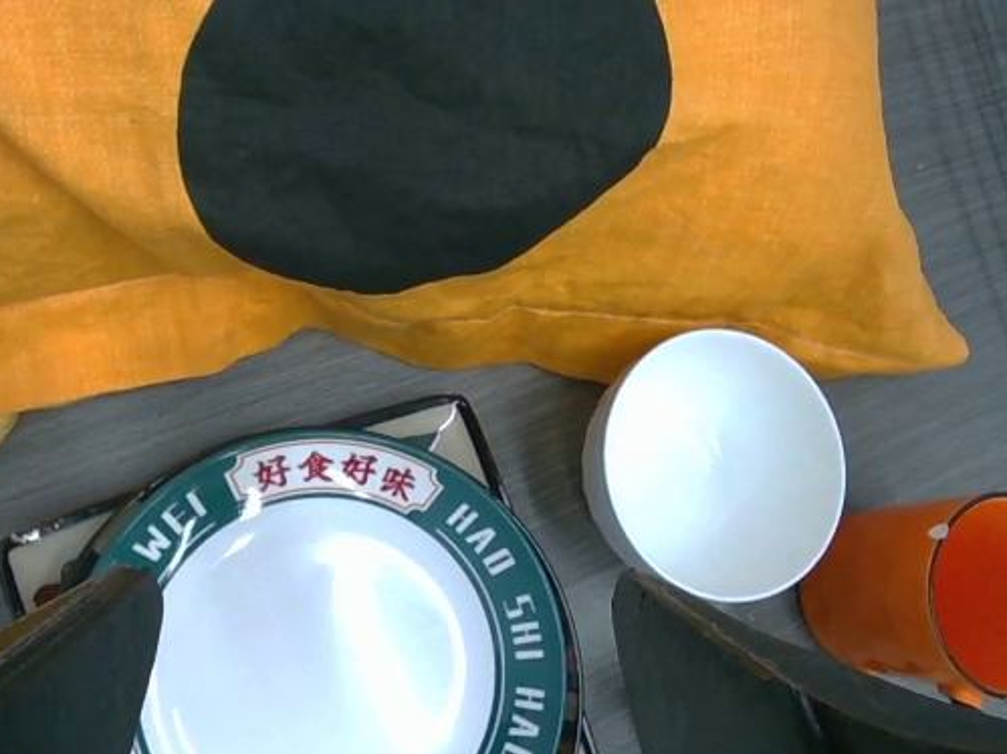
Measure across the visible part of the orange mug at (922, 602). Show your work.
True span ≈ 7.7 cm
Edges: (922, 505), (922, 676)
Apparent span = 676 − 505 = 171 px
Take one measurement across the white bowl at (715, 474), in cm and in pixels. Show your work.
True span ≈ 12.0 cm
Edges: (599, 404), (839, 520)
Apparent span = √((839 − 599)² + (520 − 404)²) = 267 px
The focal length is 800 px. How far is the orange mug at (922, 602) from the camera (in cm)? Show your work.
Depth = focal length × true span ÷ apparent span = 800 × 7.7 ÷ 171 = 36.0 cm
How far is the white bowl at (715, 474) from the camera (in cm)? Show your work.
Depth = focal length × true span ÷ apparent span = 800 × 12.0 ÷ 267 = 36.0 cm
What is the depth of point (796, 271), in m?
0.33
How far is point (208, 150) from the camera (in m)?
0.24
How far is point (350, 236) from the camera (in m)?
0.27
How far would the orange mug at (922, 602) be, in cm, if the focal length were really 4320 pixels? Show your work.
Depth = focal length × true span ÷ apparent span = 4320 × 7.7 ÷ 171 = 194.5 cm
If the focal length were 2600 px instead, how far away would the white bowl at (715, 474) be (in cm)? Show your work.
Depth = focal length × true span ÷ apparent span = 2600 × 12.0 ÷ 267 = 116.9 cm
